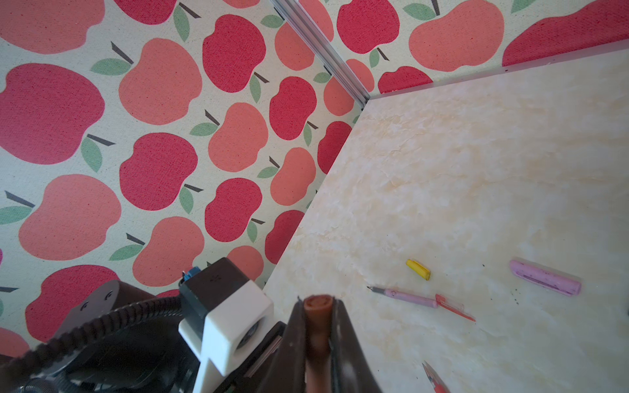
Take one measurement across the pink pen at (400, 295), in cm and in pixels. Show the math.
Real span ≈ 11.5 cm
Edge pixels: (368, 288), (437, 304)
Span in the image = sqrt((437 - 368)^2 + (304 - 288)^2) = 71 px
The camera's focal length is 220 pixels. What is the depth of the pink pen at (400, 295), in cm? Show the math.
Depth = focal length * real span / span in the image = 220 * 11.5 / 71 = 35.6 cm
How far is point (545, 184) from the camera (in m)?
0.29
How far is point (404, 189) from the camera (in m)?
0.46
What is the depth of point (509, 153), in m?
0.35
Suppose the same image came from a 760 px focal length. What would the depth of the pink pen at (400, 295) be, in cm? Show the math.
Depth = focal length * real span / span in the image = 760 * 11.5 / 71 = 123.1 cm
